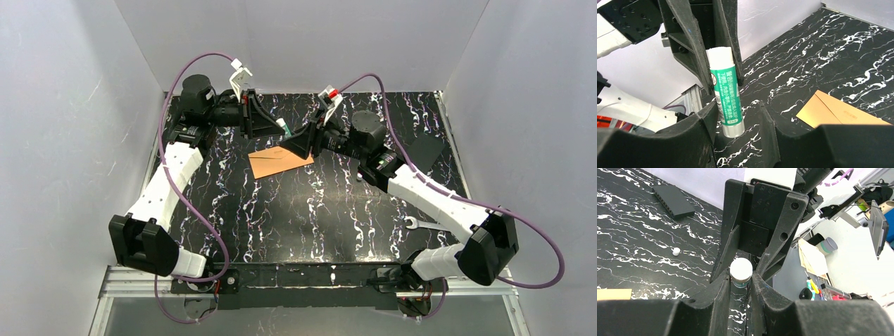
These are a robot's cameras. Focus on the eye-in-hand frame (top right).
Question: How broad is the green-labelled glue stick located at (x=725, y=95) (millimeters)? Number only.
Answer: 19

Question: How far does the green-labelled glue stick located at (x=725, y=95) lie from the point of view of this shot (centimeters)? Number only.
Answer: 12

